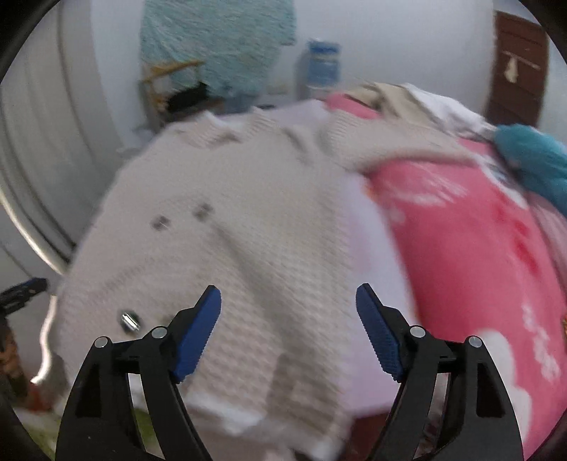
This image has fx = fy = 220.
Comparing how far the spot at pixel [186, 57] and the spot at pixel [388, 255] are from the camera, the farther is the spot at pixel [186, 57].
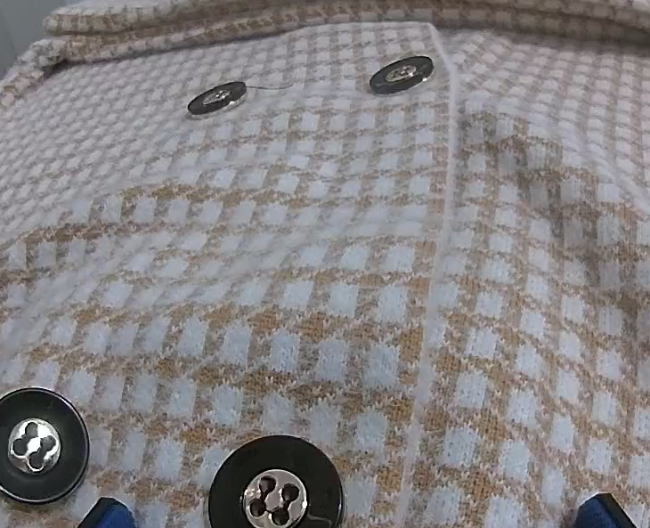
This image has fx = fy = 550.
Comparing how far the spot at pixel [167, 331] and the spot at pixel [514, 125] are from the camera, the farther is the spot at pixel [514, 125].
